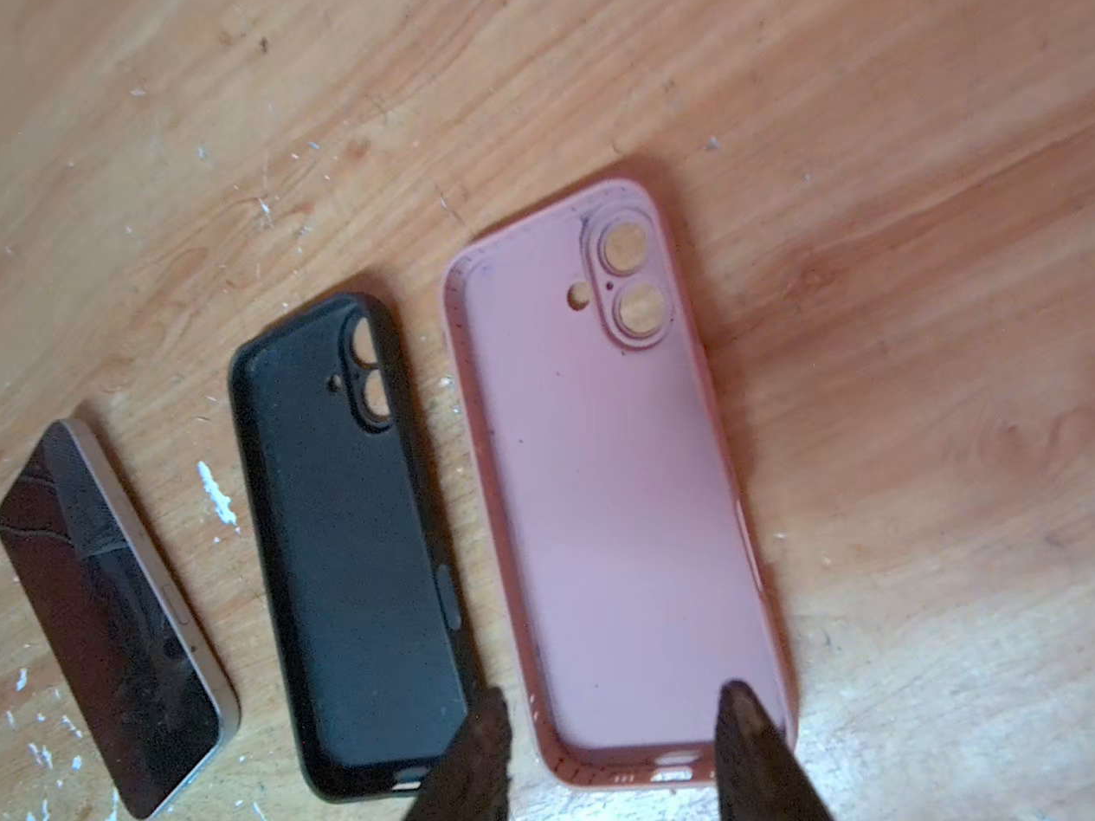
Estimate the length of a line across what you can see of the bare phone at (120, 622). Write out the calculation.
Actual size ≈ 14.6 cm
Edge pixels: (38, 444), (191, 776)
Size in pixels = √((191 - 38)² + (776 - 444)²) = 366 px
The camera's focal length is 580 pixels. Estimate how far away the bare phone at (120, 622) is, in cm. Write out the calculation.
Depth = focal length × actual size / size in pixels = 580 × 14.6 / 366 = 23.1 cm
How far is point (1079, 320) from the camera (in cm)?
12.9
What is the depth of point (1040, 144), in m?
0.132
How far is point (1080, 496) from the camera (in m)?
0.129
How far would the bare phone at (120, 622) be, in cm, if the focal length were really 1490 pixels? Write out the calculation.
Depth = focal length × actual size / size in pixels = 1490 × 14.6 / 366 = 59.4 cm
